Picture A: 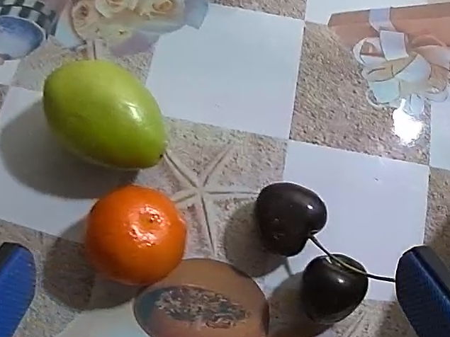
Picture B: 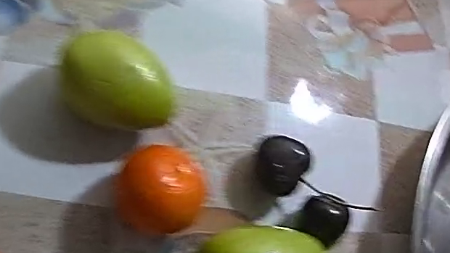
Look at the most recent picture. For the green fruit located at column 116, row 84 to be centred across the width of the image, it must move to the right.
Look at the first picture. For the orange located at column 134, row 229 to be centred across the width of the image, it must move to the right.
